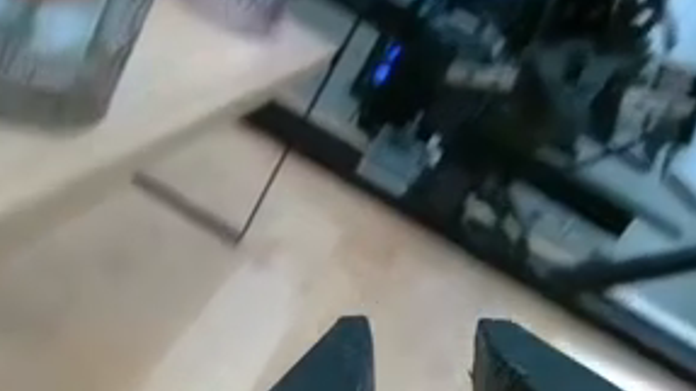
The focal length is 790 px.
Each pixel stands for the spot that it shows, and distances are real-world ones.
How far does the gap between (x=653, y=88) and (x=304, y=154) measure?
12.73 inches

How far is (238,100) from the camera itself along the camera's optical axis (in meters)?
0.309

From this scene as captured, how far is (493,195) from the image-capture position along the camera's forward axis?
76.7 cm

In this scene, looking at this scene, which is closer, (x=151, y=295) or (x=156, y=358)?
(x=156, y=358)

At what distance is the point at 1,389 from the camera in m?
0.319

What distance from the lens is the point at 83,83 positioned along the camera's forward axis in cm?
20.2

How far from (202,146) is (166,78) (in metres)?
0.368

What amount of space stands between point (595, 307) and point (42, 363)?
0.544m

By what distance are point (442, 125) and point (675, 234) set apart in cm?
45.4

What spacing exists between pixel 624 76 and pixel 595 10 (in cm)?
5.2

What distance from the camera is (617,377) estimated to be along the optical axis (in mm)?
661

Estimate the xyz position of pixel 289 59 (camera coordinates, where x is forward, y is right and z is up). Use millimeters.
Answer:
(405, -30, 70)

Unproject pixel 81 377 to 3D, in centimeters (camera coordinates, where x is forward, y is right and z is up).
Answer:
(34.7, -11.9, -8.1)

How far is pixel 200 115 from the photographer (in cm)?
27.0

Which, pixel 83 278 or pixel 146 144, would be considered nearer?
pixel 146 144

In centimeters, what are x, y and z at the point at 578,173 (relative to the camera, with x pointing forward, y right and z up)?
(105.3, 30.8, 2.9)

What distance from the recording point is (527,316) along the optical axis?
68.1 centimetres

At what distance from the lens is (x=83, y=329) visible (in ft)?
1.233

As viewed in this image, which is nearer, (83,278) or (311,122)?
(83,278)

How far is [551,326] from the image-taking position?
684mm

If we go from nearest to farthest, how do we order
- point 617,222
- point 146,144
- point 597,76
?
point 146,144, point 597,76, point 617,222

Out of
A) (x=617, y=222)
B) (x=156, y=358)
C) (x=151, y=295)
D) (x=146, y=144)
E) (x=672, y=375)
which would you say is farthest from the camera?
(x=617, y=222)

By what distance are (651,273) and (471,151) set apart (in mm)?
200
